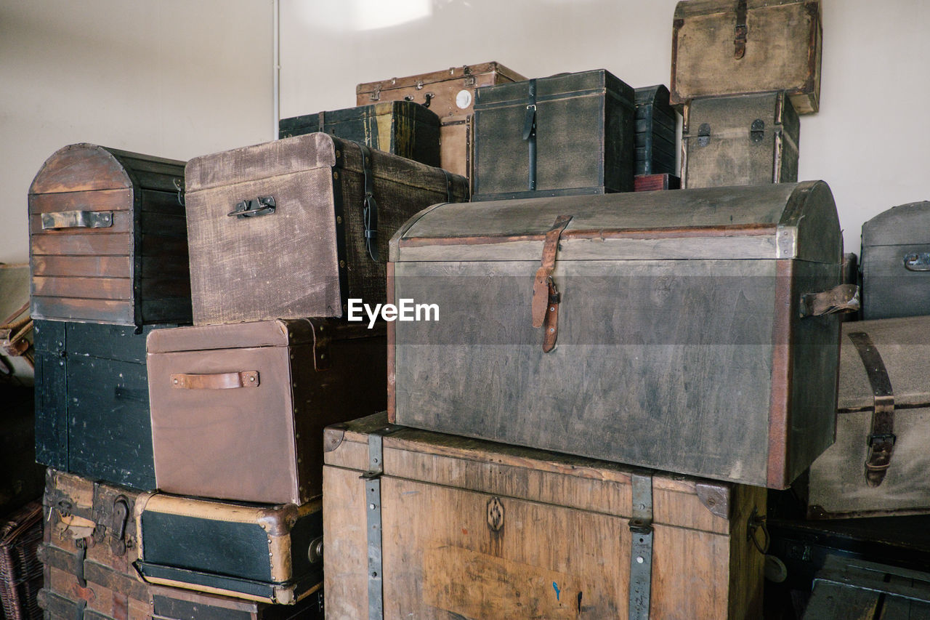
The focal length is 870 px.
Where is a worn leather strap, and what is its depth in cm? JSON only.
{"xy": [880, 410], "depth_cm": 173.9}
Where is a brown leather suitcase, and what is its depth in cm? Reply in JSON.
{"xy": [301, 225], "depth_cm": 184.1}
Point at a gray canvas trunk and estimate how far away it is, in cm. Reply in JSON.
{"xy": [630, 327], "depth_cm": 144.6}
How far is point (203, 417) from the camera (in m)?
1.788
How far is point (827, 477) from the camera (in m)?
1.787
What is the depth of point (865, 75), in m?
2.545
